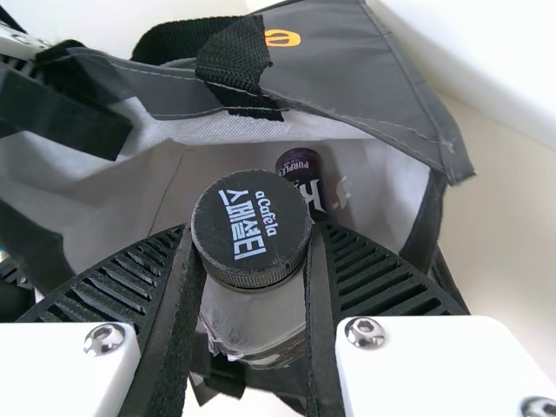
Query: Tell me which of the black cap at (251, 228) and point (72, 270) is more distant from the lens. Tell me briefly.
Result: Point (72, 270), I'd say.
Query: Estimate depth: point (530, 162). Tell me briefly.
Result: Looks like 0.345 m.
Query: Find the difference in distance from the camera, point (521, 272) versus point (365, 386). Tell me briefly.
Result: Looks like 0.243 m.
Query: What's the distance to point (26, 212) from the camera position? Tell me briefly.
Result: Close to 0.187 m.
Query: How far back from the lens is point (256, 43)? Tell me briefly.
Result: About 0.153 m from the camera.
